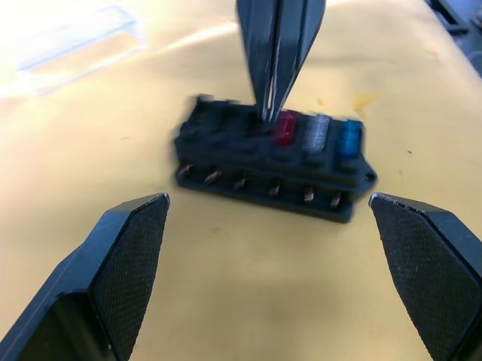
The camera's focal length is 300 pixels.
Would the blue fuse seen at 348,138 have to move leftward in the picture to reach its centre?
yes
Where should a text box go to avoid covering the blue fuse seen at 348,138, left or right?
left
